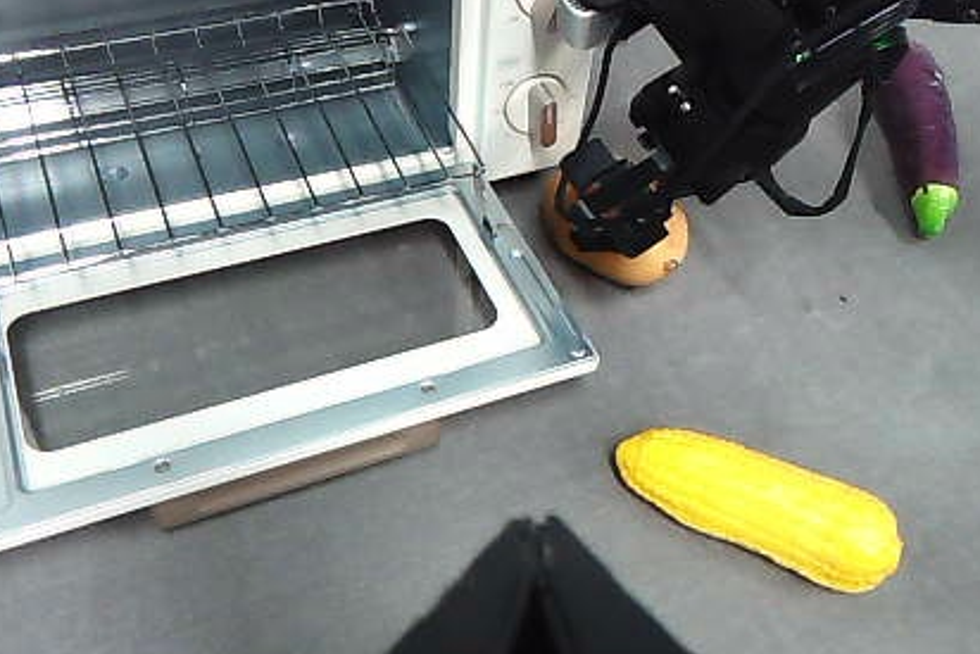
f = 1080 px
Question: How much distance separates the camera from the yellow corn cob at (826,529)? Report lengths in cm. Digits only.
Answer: 47.9

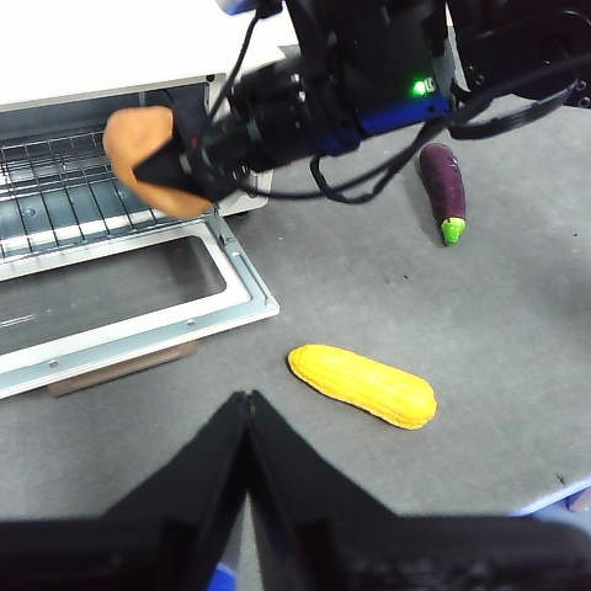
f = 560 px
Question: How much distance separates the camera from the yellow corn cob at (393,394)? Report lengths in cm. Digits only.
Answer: 48.0

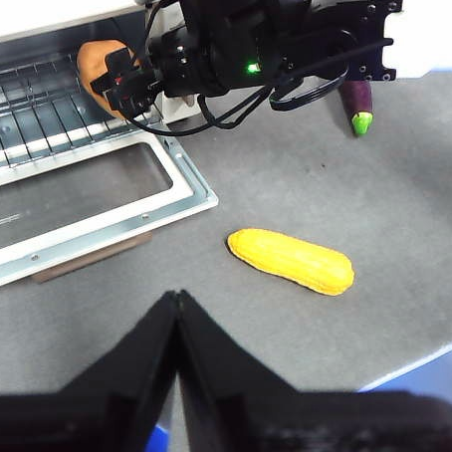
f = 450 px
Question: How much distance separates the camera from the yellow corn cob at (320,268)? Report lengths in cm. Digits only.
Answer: 46.3

